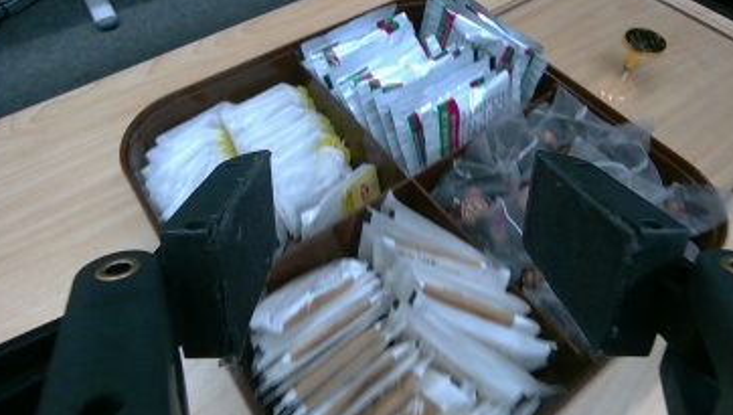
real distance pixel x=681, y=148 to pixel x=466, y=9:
19.5 centimetres
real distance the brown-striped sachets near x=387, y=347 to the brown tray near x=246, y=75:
19.2 centimetres
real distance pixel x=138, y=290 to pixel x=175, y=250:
0.9 centimetres
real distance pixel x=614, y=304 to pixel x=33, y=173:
36.4 centimetres
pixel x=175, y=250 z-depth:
7.3 centimetres
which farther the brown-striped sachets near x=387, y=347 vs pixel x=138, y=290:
the brown-striped sachets near x=387, y=347
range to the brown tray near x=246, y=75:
28.4 centimetres
